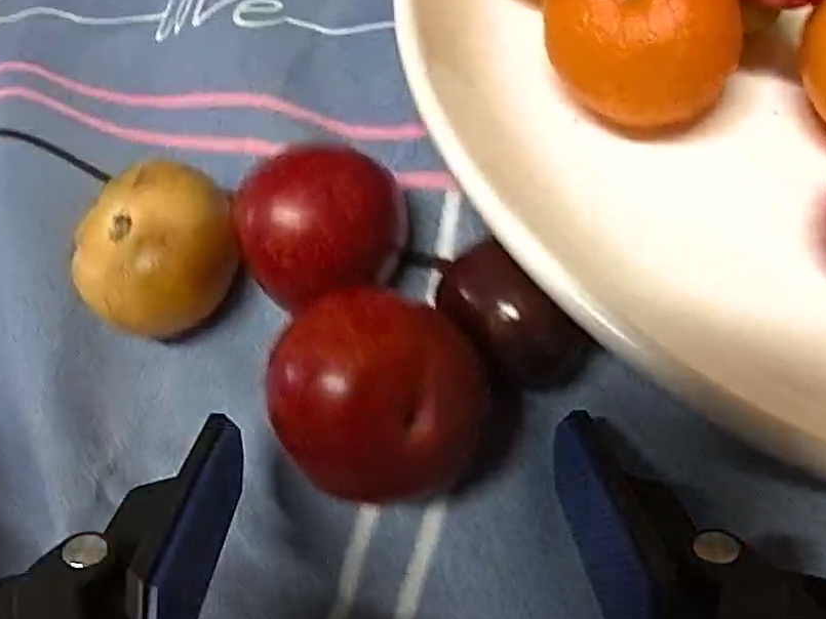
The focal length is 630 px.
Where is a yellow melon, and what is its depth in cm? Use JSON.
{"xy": [155, 248], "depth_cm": 13.8}
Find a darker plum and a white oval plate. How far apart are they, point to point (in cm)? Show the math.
Darker plum: at (509, 310), depth ≈ 11.4 cm
White oval plate: at (668, 253), depth ≈ 11.9 cm
Difference in the image plane ≈ 3.5 cm
Depth difference = 11.9 - 11.4 = 0.5 cm
Straight-line distance = √(difference in the image plane² + depth difference²) = √(3.5² + 0.5²) = 3.5 cm
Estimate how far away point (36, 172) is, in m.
0.192
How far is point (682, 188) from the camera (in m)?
0.127
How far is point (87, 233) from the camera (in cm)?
14.6
